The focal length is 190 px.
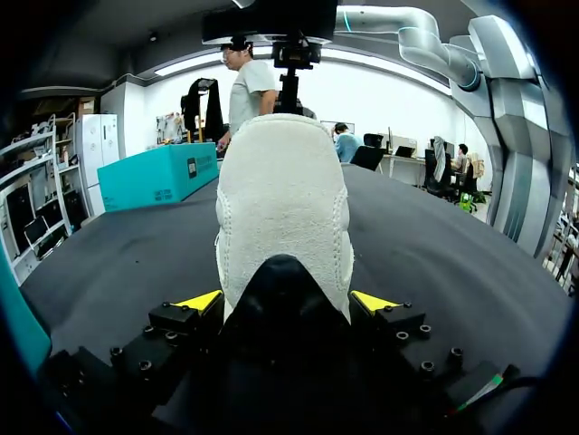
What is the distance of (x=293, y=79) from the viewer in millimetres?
180

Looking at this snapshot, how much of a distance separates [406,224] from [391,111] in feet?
12.067

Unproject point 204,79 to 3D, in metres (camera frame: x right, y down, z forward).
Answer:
(-1.010, -1.735, 1.676)

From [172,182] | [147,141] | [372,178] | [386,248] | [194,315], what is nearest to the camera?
[194,315]

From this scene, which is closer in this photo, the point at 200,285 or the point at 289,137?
the point at 289,137

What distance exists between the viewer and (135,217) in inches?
12.78

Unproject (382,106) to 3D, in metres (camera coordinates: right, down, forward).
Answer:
(1.720, -2.114, 2.717)

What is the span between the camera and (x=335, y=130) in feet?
8.070

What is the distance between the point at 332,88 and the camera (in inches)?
102.59

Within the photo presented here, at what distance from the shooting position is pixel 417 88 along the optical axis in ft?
8.263

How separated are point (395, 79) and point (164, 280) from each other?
14.064ft

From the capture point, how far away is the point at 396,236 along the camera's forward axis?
0.725ft

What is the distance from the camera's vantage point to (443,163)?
1836 millimetres

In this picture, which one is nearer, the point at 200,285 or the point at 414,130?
the point at 200,285

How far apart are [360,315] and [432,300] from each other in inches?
3.67

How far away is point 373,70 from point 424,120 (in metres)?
1.470

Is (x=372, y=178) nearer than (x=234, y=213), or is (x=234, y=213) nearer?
(x=234, y=213)

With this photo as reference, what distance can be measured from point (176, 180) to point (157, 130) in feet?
11.532

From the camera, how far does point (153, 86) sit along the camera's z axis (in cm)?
228.4

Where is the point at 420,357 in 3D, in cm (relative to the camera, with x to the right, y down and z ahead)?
(4.4, 4.5, 4.0)

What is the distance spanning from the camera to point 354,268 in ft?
0.555

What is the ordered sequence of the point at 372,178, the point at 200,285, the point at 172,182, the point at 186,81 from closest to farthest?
1. the point at 200,285
2. the point at 172,182
3. the point at 372,178
4. the point at 186,81

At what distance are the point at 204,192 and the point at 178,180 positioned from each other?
0.289ft
